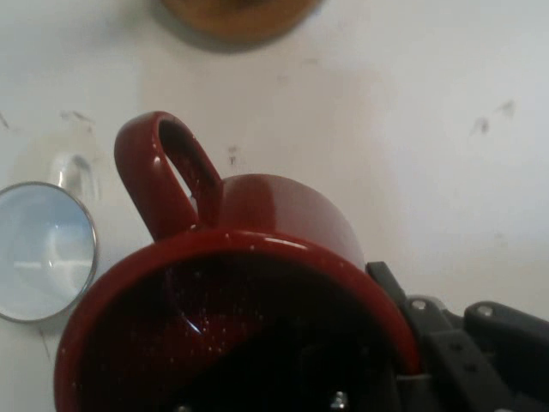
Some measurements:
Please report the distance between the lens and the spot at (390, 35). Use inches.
15.2in
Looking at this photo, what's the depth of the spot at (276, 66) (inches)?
15.6in
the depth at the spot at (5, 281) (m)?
0.350m
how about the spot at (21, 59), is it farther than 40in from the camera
no
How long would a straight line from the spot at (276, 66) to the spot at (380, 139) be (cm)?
9.7cm
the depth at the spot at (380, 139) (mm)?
380mm
